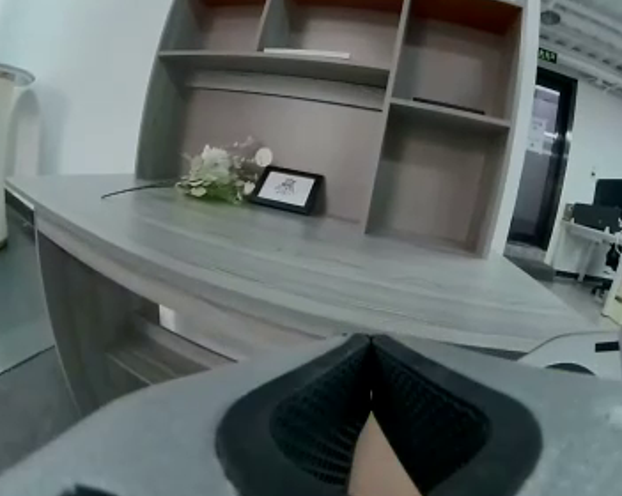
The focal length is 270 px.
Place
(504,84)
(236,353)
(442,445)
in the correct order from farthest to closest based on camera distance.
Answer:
1. (236,353)
2. (504,84)
3. (442,445)

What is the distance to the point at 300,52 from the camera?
1.535 feet

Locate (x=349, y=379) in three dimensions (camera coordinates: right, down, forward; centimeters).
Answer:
(1.3, 5.0, 9.8)

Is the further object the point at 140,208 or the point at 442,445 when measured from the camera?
the point at 140,208

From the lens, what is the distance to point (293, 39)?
1.893 ft

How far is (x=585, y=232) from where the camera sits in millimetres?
2024

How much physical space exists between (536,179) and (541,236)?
0.81m

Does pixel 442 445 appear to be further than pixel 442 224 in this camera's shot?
No

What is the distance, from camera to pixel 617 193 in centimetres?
162.8

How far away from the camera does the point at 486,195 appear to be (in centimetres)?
48.8

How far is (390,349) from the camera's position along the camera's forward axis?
0.10 metres

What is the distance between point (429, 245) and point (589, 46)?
3.90 metres

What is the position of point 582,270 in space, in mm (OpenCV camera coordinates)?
(3652, 465, 2553)

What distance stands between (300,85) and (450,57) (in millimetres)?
382

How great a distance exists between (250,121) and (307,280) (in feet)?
1.81

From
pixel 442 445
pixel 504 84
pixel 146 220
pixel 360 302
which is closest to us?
pixel 442 445

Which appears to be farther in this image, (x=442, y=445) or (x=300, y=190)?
(x=300, y=190)

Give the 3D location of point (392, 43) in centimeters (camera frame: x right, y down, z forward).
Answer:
(17.8, -49.2, 50.7)

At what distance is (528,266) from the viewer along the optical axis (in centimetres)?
265.8

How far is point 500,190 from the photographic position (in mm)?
422

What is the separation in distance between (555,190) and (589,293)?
1445 mm

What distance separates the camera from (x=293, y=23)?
1.837 feet

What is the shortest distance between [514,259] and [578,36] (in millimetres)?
2933
